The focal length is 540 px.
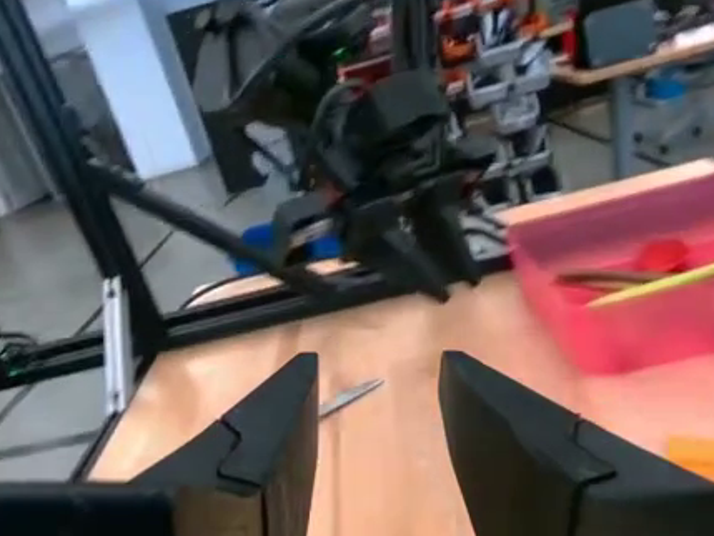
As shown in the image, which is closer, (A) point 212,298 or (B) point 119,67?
(A) point 212,298

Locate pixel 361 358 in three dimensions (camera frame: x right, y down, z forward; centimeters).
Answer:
(0.4, 8.5, 50.3)

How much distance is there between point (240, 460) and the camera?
6.1cm

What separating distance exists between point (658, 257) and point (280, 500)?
1.754 ft

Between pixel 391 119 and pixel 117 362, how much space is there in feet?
1.27

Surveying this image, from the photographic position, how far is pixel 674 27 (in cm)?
206.3

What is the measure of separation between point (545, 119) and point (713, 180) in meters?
1.63

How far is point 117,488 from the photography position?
33 millimetres

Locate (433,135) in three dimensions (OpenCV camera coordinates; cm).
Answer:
(5.2, -9.1, 37.7)

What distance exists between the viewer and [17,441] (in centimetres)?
213.2

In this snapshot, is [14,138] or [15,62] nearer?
[15,62]

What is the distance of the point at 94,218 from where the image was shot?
549 millimetres

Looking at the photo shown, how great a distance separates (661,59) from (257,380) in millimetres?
1941

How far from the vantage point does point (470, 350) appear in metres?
0.47

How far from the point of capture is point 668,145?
116.29 inches

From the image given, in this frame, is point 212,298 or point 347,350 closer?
point 347,350

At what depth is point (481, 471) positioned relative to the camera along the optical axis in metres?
0.08

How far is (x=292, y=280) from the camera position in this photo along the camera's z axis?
596 mm

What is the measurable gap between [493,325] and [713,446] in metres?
0.20

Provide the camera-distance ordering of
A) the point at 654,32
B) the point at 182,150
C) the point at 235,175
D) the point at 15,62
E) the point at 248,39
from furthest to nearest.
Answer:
the point at 182,150 → the point at 235,175 → the point at 654,32 → the point at 15,62 → the point at 248,39

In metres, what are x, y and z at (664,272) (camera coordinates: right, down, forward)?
(0.269, 0.004, 0.485)

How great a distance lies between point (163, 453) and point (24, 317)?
10.004 feet

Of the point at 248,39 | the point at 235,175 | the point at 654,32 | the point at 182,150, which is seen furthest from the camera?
the point at 182,150
